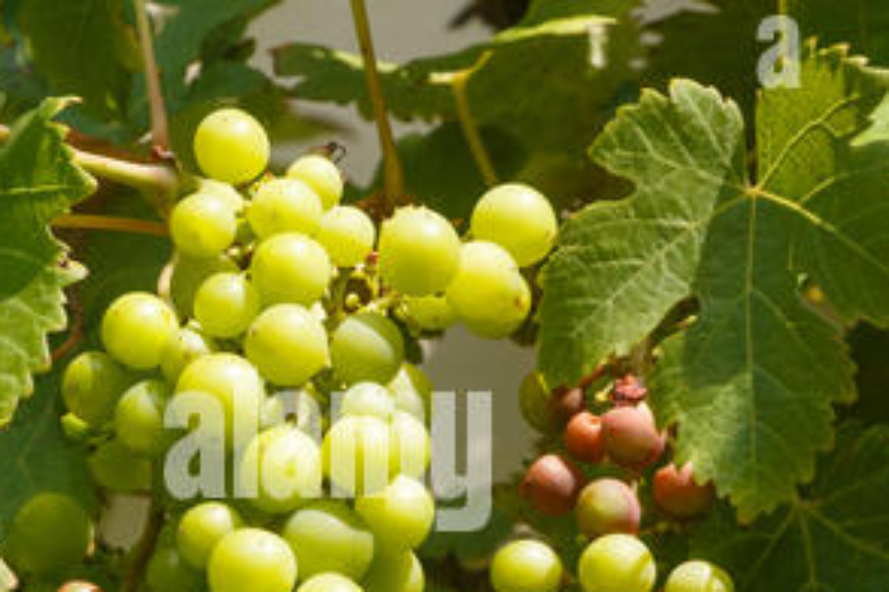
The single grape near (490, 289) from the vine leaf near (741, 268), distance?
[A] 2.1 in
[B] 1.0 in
A
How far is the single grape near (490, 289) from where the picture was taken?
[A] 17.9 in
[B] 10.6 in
A
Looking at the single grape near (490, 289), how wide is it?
0.8 in
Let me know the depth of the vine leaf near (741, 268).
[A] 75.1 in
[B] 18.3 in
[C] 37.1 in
B
